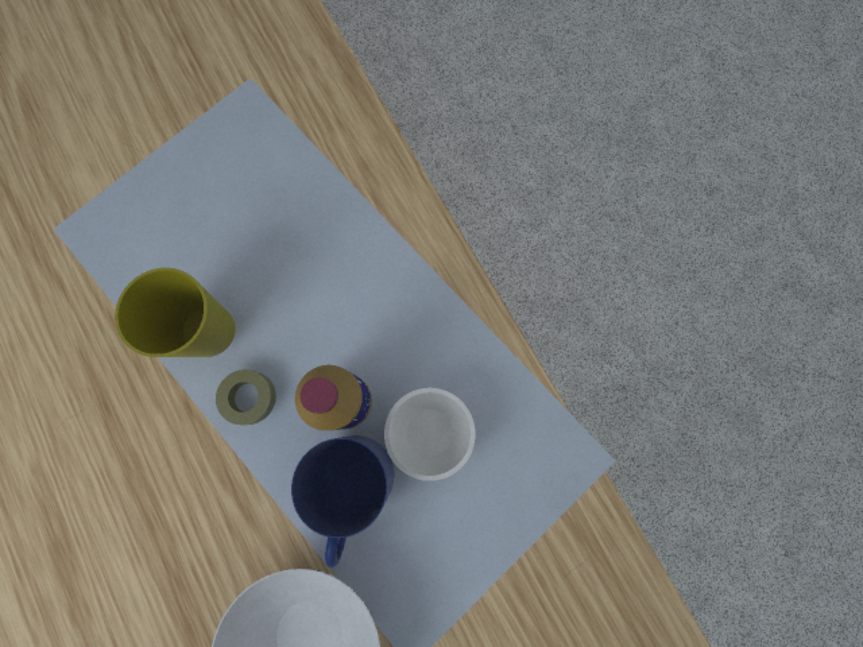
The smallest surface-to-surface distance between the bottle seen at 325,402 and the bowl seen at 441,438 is 0.9 inches.
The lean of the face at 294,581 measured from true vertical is 41 degrees.
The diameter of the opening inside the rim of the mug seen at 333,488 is 3.3 inches.
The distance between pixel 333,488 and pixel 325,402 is 6.0 inches.
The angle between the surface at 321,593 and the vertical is 49 degrees.
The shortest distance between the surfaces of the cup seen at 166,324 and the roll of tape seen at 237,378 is 1.1 inches.
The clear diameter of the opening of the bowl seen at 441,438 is 3.2 inches.
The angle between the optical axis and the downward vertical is 11 degrees.
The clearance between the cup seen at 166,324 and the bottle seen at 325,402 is 4.0 inches.
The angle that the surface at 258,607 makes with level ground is 47 degrees.
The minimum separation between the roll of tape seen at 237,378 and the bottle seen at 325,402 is 1.8 inches.
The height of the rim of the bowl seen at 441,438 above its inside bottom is 1.5 inches.
